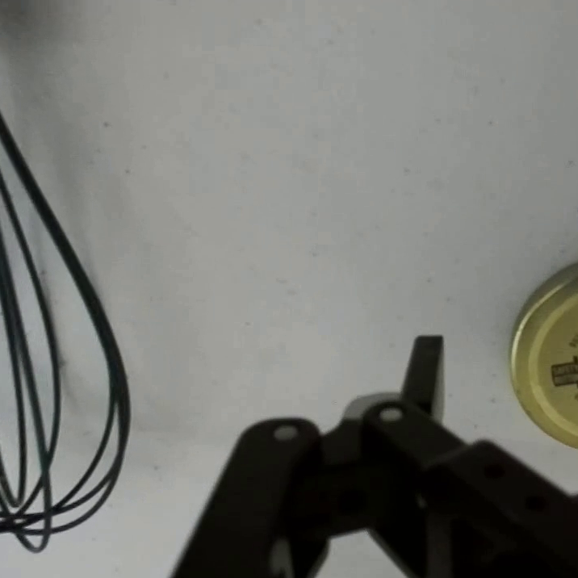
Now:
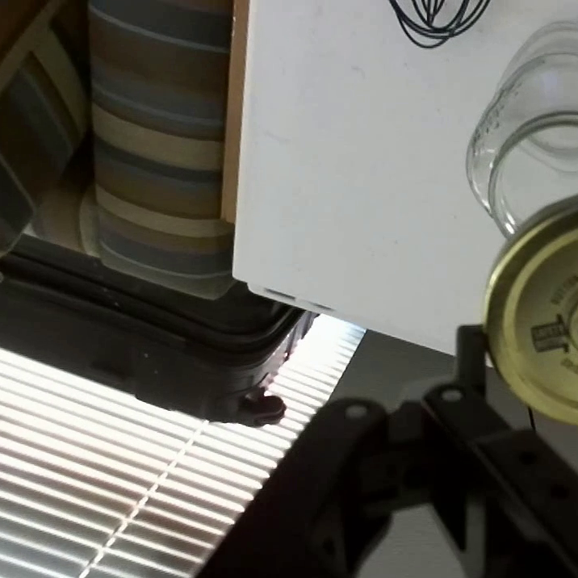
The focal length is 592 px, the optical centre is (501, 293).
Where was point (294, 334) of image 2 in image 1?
out of view
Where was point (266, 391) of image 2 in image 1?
out of view
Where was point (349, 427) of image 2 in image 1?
on the gripper
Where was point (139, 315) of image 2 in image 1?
out of view
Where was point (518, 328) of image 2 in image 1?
moved
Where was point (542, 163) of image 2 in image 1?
out of view
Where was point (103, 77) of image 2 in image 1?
out of view
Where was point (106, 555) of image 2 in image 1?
out of view
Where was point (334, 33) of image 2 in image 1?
out of view
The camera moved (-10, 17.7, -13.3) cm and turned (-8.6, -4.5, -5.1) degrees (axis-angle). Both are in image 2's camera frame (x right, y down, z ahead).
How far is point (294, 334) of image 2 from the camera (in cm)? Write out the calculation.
In image 1: out of view, so can't triangulate
Depth ≈ 96.2 cm
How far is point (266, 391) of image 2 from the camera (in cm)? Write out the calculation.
In image 1: out of view, so can't triangulate
Depth ≈ 95.5 cm
